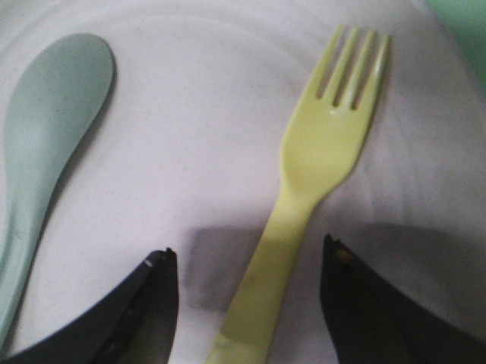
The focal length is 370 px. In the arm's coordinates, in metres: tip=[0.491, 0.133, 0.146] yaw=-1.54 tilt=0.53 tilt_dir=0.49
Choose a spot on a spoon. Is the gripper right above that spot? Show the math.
Spoon: at (59, 95)
Spot straight below the gripper: (255, 272)
Offset right in the image ~ -0.072 m
Offset up in the image ~ 0.065 m
Image right, in the arm's axes = (cos(yaw), sin(yaw)) = (cos(-1.54), sin(-1.54)) = (0.031, -1.000)
Image up, in the arm's axes = (-sin(yaw), cos(yaw)) = (1.000, 0.031)
Move = offset right * image right + offset up * image up = -0.072 * (0.031, -1.000) + 0.065 * (1.000, 0.031) = (0.063, 0.074) m
New position = tip + move = (0.491, 0.133) + (0.063, 0.074) = (0.554, 0.207) m
Length of the move = sqrt(0.063**2 + 0.074**2) = 0.097 m
Lined up (within 0.02 m)? 0.097 >= 0.02, so no
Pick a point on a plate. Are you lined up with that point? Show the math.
Plate: at (176, 170)
Spot straight below the gripper: (255, 272)
Offset right in the image ~ -0.032 m
Offset up in the image ~ 0.036 m
Image right, in the arm's axes = (cos(yaw), sin(yaw)) = (cos(-1.54), sin(-1.54)) = (0.031, -1.000)
Image up, in the arm's axes = (-sin(yaw), cos(yaw)) = (1.000, 0.031)
Move = offset right * image right + offset up * image up = -0.032 * (0.031, -1.000) + 0.036 * (1.000, 0.031) = (0.035, 0.033) m
New position = tip + move = (0.491, 0.133) + (0.035, 0.033) = (0.526, 0.166) m
Length of the move = sqrt(0.035**2 + 0.033**2) = 0.048 m
Lined up (within 0.02 m)? 0.048 >= 0.02, so no
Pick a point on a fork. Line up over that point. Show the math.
Fork: at (326, 130)
Spot straight below the gripper: (255, 272)
Offset right in the image ~ 0.024 m
Offset up in the image ~ 0.045 m
Image right, in the arm's axes = (cos(yaw), sin(yaw)) = (cos(-1.54), sin(-1.54)) = (0.031, -1.000)
Image up, in the arm's axes = (-sin(yaw), cos(yaw)) = (1.000, 0.031)
Move = offset right * image right + offset up * image up = 0.024 * (0.031, -1.000) + 0.045 * (1.000, 0.031) = (0.046, -0.023) m
New position = tip + move = (0.491, 0.133) + (0.046, -0.023) = (0.537, 0.110) m
Length of the move = sqrt(0.046**2 + (-0.023)**2) = 0.051 m
Lined up to begin with (within 0.02 m)? 0.051 >= 0.02, so no
